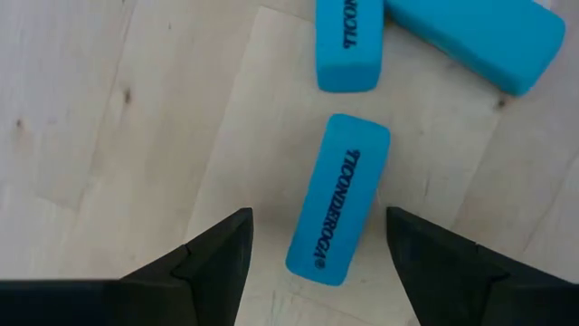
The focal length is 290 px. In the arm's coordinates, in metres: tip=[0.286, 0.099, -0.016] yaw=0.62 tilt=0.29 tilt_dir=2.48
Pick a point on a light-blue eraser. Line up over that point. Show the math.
Light-blue eraser: at (353, 155)
Spot straight below the gripper: (318, 216)
Gap right in the image ≈ 0.011 m
Gap up in the image ≈ 0.024 m
Image right, in the arm's axes = (cos(yaw), sin(yaw)) = (cos(0.62), sin(0.62)) = (0.814, 0.581)
Image up, in the arm's axes = (-sin(yaw), cos(yaw)) = (-0.581, 0.814)
Move = gap right * image right + gap up * image up = 0.011 * (0.814, 0.581) + 0.024 * (-0.581, 0.814) = (-0.005, 0.026) m
New position = tip + move = (0.286, 0.099) + (-0.005, 0.026) = (0.281, 0.125) m
Length of the move = sqrt((-0.005)^2 + 0.026^2) = 0.026 m
Lined up before the move (within 0.02 m)? 0.026 >= 0.02, so no
